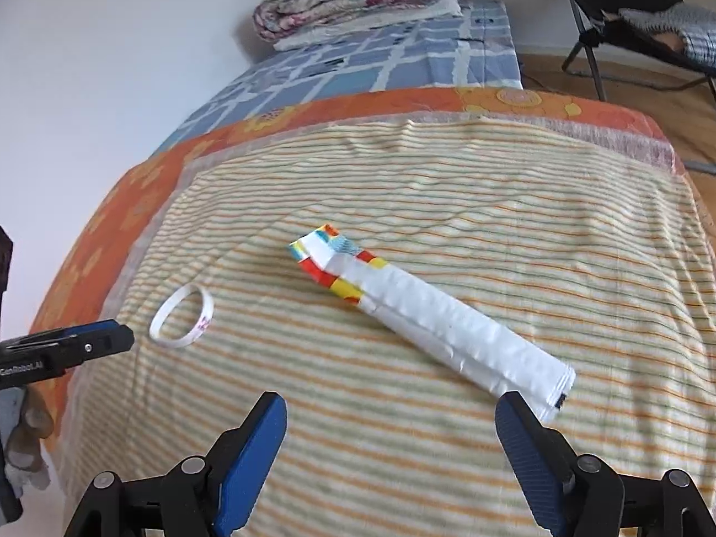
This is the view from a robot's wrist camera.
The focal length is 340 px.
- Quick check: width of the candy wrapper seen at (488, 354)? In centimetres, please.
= 3.6
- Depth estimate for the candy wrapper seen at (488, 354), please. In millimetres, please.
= 180
